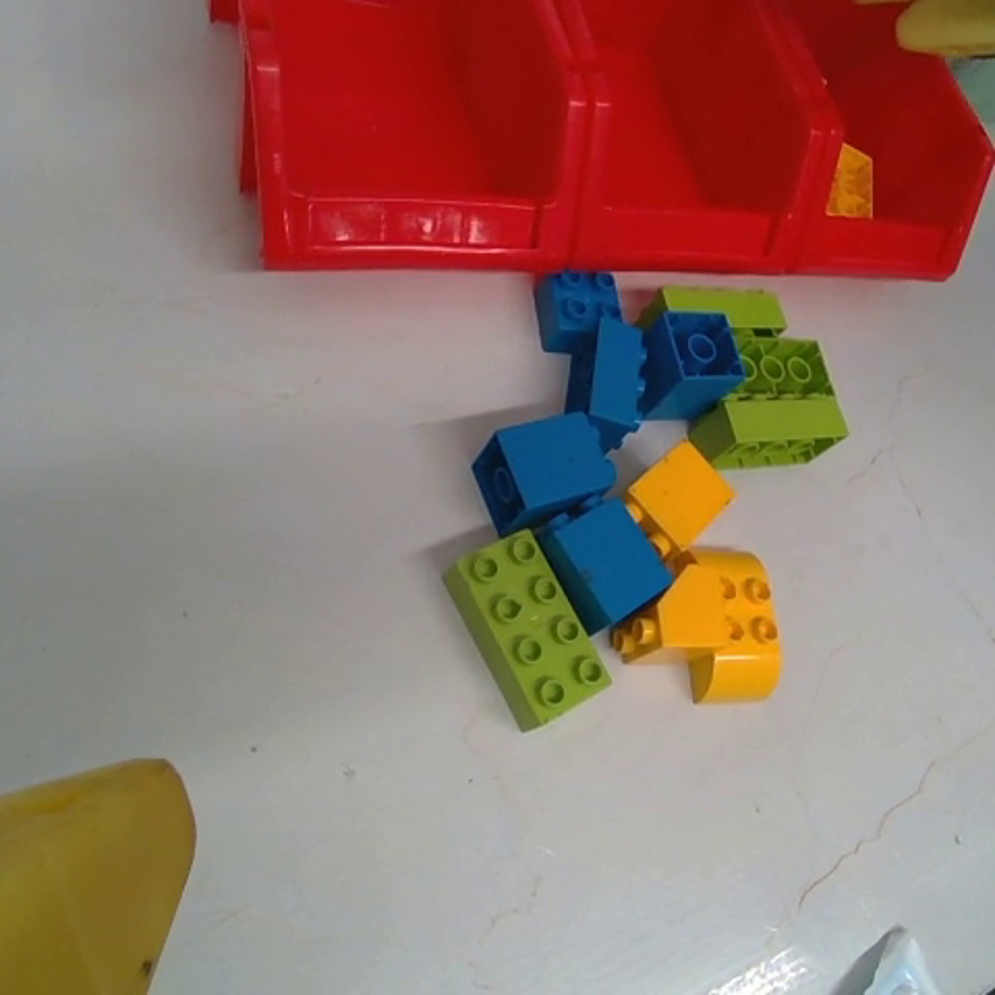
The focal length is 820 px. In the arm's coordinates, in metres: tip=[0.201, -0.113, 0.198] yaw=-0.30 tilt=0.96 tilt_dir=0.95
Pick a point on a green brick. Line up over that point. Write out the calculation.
Green brick: pixel (531, 641)
Spot straight below the gripper: (344, 849)
Error right in the image ≈ 0.051 m
Error up in the image ≈ 0.065 m
Image right, in the arm's axes = (cos(yaw), sin(yaw)) = (cos(-0.30), sin(-0.30)) = (0.955, -0.296)
Image up, in the arm's axes = (-sin(yaw), cos(yaw)) = (0.296, 0.955)
Move = error right * image right + error up * image up = 0.051 * (0.955, -0.296) + 0.065 * (0.296, 0.955) = (0.068, 0.047) m
Goal = tip + move = (0.201, -0.113) + (0.068, 0.047) = (0.269, -0.066) m
Distance to move = sqrt(0.068^2 + 0.047^2) = 0.083 m
Already lined up (within 0.02 m)? 0.083 >= 0.02, so no
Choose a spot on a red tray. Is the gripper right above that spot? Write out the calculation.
Red tray: pixel (535, 135)
Spot straight below the gripper: (344, 849)
Error right in the image ≈ 0.038 m
Error up in the image ≈ 0.270 m
Image right, in the arm's axes = (cos(yaw), sin(yaw)) = (cos(-0.30), sin(-0.30)) = (0.955, -0.296)
Image up, in the arm's axes = (-sin(yaw), cos(yaw)) = (0.296, 0.955)
Move = error right * image right + error up * image up = 0.038 * (0.955, -0.296) + 0.270 * (0.296, 0.955) = (0.116, 0.247) m
Goal = tip + move = (0.201, -0.113) + (0.116, 0.247) = (0.317, 0.134) m
Distance to move = sqrt(0.116^2 + 0.247^2) = 0.273 m
Lined up (within 0.02 m)? 0.273 >= 0.02, so no
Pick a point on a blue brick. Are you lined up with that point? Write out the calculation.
Blue brick: pixel (535, 467)
Spot straight below the gripper: (344, 849)
Error right in the image ≈ 0.047 m
Error up in the image ≈ 0.125 m
Image right, in the arm's axes = (cos(yaw), sin(yaw)) = (cos(-0.30), sin(-0.30)) = (0.955, -0.296)
Image up, in the arm's axes = (-sin(yaw), cos(yaw)) = (0.296, 0.955)
Move = error right * image right + error up * image up = 0.047 * (0.955, -0.296) + 0.125 * (0.296, 0.955) = (0.082, 0.105) m
Goal = tip + move = (0.201, -0.113) + (0.082, 0.105) = (0.283, -0.008) m
Distance to move = sqrt(0.082^2 + 0.105^2) = 0.133 m
Lined up (within 0.02 m)? 0.133 >= 0.02, so no
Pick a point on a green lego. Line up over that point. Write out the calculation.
Green lego: pixel (749, 309)
Spot straight below the gripper: (344, 849)
Error right in the image ≈ 0.147 m
Error up in the image ≈ 0.225 m
Image right, in the arm's axes = (cos(yaw), sin(yaw)) = (cos(-0.30), sin(-0.30)) = (0.955, -0.296)
Image up, in the arm's axes = (-sin(yaw), cos(yaw)) = (0.296, 0.955)
Move = error right * image right + error up * image up = 0.147 * (0.955, -0.296) + 0.225 * (0.296, 0.955) = (0.207, 0.171) m
Goal = tip + move = (0.201, -0.113) + (0.207, 0.171) = (0.408, 0.058) m
Distance to move = sqrt(0.207^2 + 0.171^2) = 0.268 m
Already lined up (within 0.02 m)? 0.268 >= 0.02, so no
